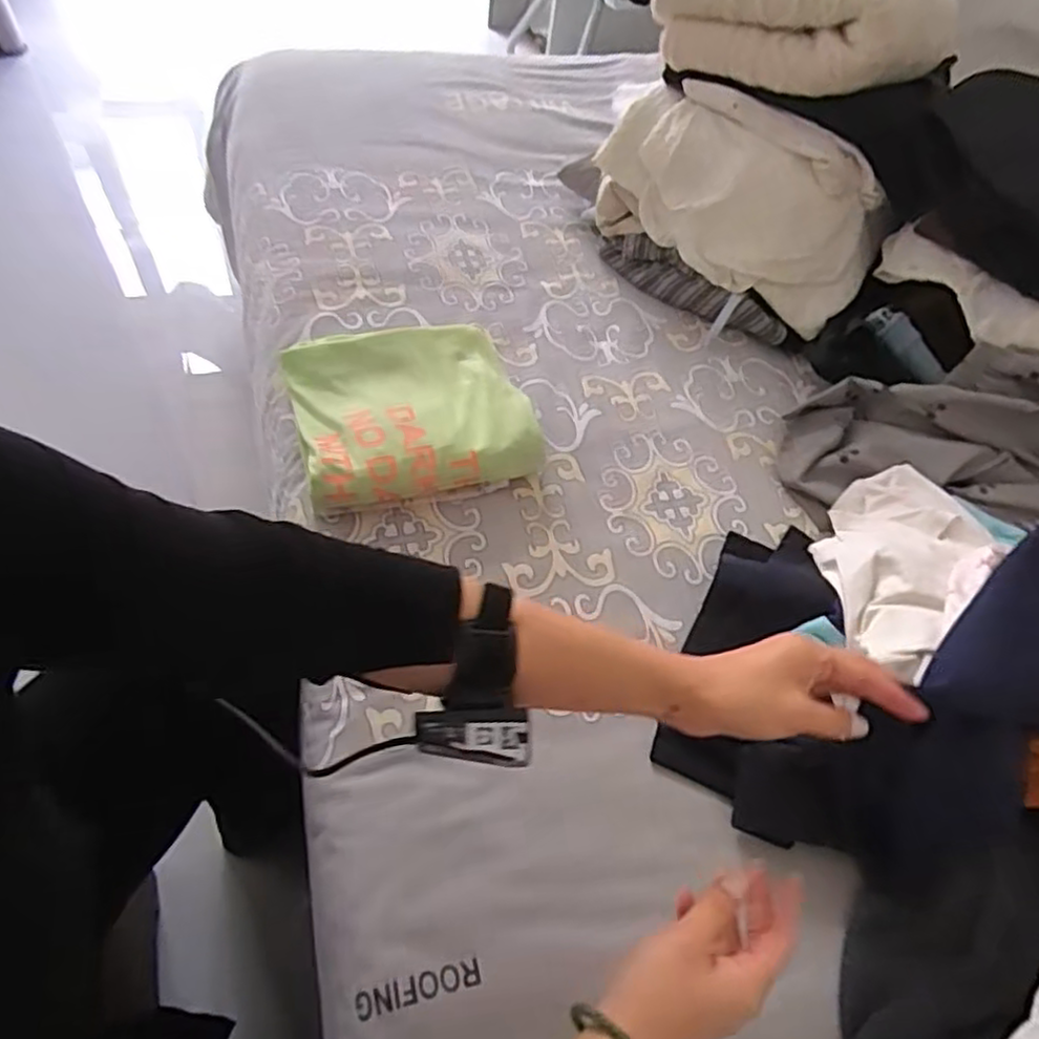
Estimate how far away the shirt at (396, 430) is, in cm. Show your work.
Opposite edges: (299, 441), (529, 398)
Physical span: about 23.1 cm
Apparent span = sqrt((529 - 299)^2 + (441 - 398)^2) = 234 px
Focal length: about 720 px
Depth = focal length * physical span / apparent span = 720 * 23.1 / 234 = 71.1 cm
